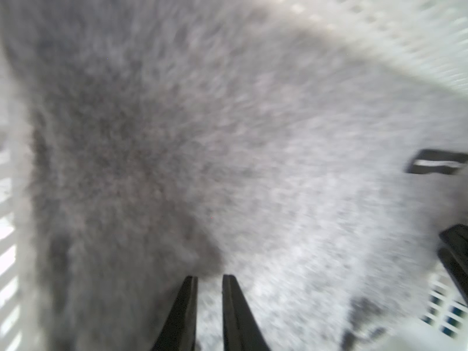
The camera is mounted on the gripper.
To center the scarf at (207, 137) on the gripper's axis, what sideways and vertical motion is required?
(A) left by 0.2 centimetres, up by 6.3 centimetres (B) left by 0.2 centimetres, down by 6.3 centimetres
(A) left by 0.2 centimetres, up by 6.3 centimetres
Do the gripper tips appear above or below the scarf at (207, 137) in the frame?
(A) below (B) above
(A) below
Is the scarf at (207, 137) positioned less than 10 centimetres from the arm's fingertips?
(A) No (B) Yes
(B) Yes
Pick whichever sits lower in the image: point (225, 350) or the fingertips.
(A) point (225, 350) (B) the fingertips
(A) point (225, 350)
